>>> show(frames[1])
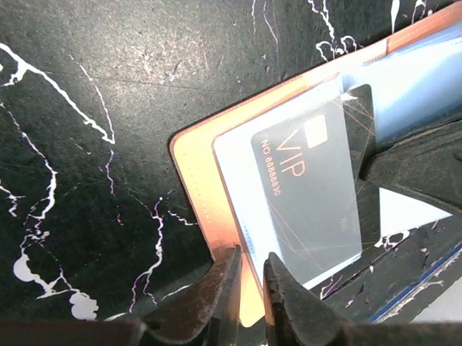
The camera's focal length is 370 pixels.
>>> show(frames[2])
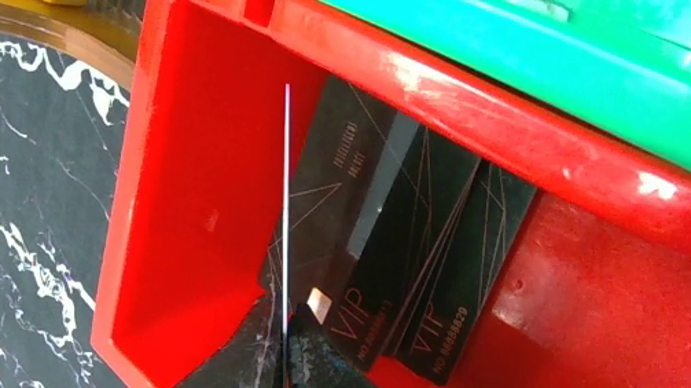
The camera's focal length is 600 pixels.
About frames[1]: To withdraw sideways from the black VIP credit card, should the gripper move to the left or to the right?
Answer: left
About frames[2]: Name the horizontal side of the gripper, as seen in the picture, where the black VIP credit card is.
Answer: right
